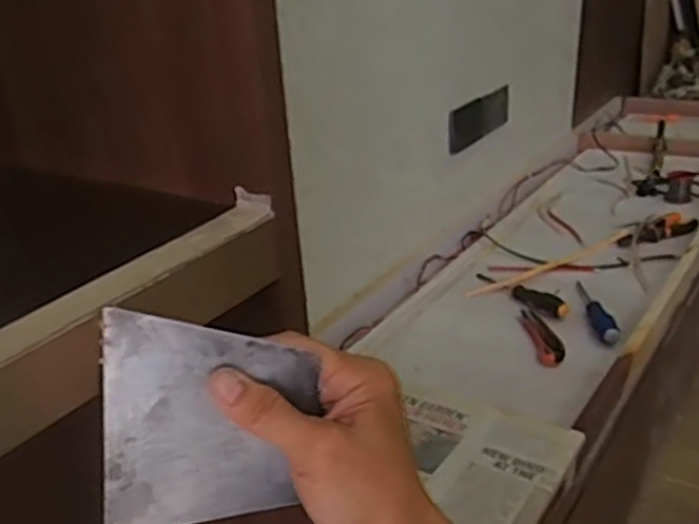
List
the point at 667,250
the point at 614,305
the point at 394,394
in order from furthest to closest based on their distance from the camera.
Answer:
the point at 667,250 > the point at 614,305 > the point at 394,394

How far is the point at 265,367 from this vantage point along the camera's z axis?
13.19 inches

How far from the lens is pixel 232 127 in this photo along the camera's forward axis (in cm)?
40.2

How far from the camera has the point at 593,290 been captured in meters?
1.141

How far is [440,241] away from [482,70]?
1.009 feet

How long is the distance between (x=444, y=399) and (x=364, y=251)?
1.127 ft

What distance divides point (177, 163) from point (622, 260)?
944 mm

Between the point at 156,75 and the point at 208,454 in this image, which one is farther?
the point at 156,75

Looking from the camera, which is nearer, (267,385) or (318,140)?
(267,385)

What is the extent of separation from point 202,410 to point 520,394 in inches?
26.51

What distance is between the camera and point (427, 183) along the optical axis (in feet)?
4.154

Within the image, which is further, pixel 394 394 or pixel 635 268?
pixel 635 268

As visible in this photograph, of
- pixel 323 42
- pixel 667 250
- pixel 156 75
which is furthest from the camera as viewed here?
pixel 667 250

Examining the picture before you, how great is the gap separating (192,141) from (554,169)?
1277 millimetres

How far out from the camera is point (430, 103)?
4.055 ft

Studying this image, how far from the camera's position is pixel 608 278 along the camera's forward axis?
1.167 metres

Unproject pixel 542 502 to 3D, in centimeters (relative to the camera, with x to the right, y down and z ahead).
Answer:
(18.5, 23.2, 69.6)

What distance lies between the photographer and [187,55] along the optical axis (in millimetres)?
401

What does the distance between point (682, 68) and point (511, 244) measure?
3.289 feet

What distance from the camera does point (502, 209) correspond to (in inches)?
57.86

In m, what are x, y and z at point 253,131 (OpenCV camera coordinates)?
(-0.051, -0.068, 0.397)

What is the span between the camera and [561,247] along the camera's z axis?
51.23 inches

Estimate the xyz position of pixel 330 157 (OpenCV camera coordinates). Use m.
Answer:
(-0.028, -0.140, 1.035)
